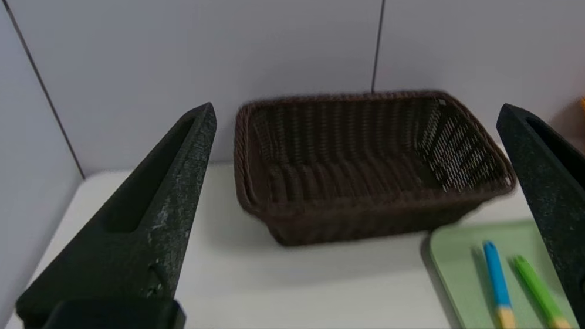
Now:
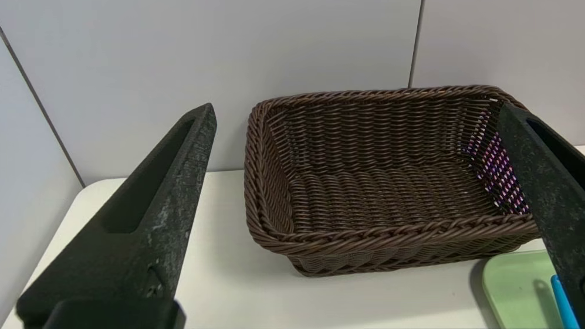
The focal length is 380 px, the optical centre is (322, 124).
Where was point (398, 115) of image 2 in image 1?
[362, 116]
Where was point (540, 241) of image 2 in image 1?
[478, 218]
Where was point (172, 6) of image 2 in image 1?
[172, 20]
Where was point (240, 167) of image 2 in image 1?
[229, 158]
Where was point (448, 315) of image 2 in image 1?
[401, 275]
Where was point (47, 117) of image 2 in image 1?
[55, 115]
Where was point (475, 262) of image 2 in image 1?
[424, 233]
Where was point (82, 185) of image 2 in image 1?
[83, 176]
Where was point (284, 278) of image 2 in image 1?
[265, 249]
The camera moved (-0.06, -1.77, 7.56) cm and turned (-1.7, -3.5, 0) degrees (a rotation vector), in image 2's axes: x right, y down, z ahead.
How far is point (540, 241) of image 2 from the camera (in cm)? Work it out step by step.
Same point in image 1: (478, 218)
Lens distortion: small
Without the rotation = (478, 218) rotated by (1.7, 3.5, 0) degrees = (505, 209)
Disparity in x = 505 − 540 = -35 px
Pixels from centre = 505 − 322 = 183 px
Depth = (focal length × move right − pixels from centre × move ahead) ÷ disparity = (380 × (-0.06) − 183 × 7.56) ÷ (-35) = (-22.8 − 1383.48) ÷ (-35) = -1406.28 ÷ (-35) = 40.2 cm
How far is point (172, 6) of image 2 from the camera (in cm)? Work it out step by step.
Same point in image 1: (172, 20)
Lens distortion: small
Without the rotation = (172, 20) rotated by (1.7, 3.5, 0) degrees = (197, 10)
Disparity in x = 197 − 172 = 25 px
Pixels from centre = 197 − 322 = -125 px
Depth = (focal length × move right − pixels from centre × move ahead) ÷ disparity = (380 × (-0.06) − (-125) × 7.56) ÷ 25 = (-22.8 − (-945)) ÷ 25 = 922.2 ÷ 25 = 36.9 cm
